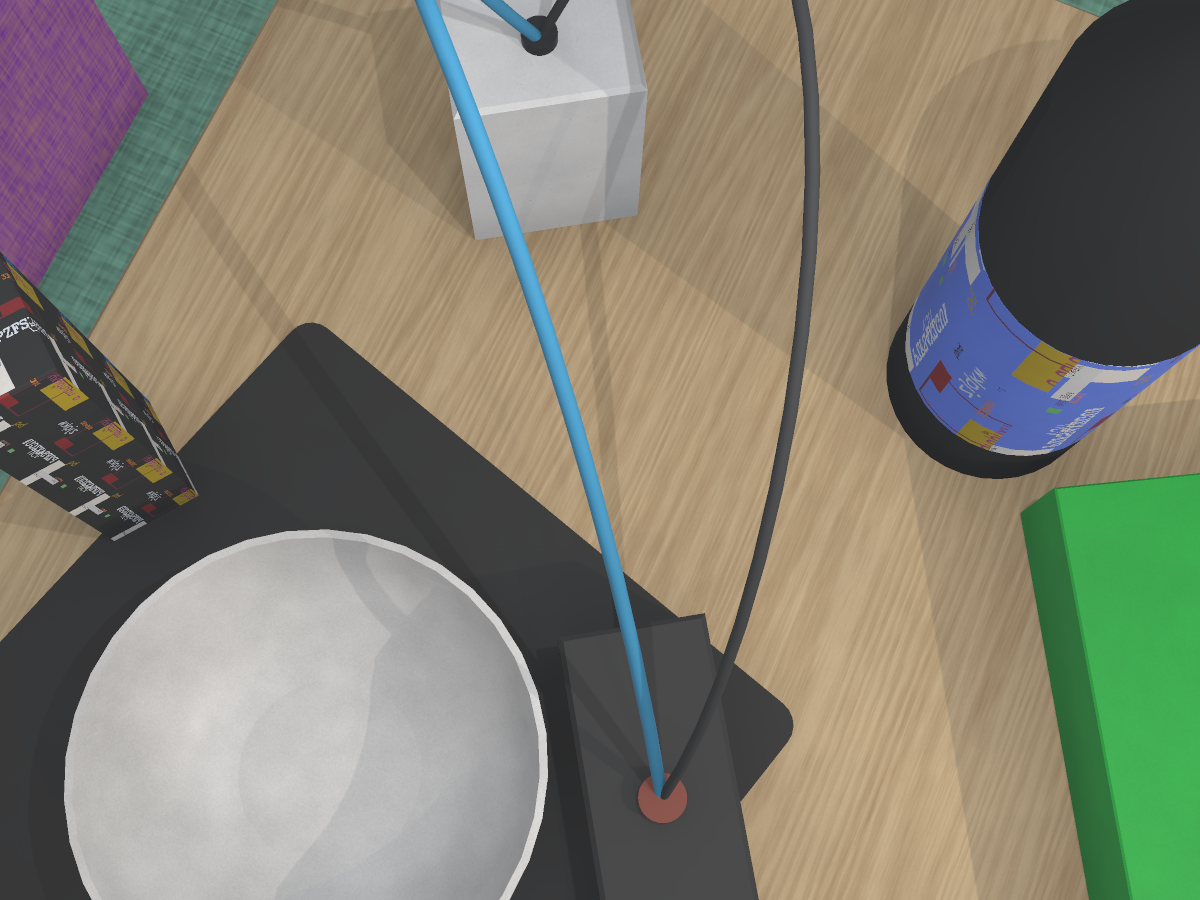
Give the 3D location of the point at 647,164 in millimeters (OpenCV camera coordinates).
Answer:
(21, -126, 664)

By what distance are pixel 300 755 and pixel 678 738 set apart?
0.152 m

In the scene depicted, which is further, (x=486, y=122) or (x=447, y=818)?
(x=447, y=818)

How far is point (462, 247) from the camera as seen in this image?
0.653m

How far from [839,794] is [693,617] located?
0.098 meters

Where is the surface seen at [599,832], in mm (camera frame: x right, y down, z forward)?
(0, 140, 550)

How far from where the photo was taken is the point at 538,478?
2.059 feet

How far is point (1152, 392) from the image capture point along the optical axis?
2.098ft

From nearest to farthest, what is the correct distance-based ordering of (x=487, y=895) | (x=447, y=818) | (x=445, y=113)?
1. (x=487, y=895)
2. (x=447, y=818)
3. (x=445, y=113)

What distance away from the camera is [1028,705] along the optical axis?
1.988 feet

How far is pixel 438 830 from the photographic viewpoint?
1.916 ft

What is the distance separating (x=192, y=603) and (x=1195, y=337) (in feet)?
1.204

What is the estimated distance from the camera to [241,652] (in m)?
0.594

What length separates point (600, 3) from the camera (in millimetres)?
552

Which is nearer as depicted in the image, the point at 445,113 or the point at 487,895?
the point at 487,895

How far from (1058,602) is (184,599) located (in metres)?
0.337

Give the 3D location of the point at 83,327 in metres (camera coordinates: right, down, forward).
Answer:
(-0.452, -0.107, 1.315)

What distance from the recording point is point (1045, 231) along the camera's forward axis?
434 millimetres

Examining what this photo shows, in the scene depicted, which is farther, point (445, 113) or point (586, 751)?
point (445, 113)

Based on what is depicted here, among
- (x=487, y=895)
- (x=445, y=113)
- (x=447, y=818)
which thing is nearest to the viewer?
(x=487, y=895)

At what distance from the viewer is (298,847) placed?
585 millimetres

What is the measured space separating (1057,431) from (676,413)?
0.158 metres

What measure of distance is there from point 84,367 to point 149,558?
0.129 m
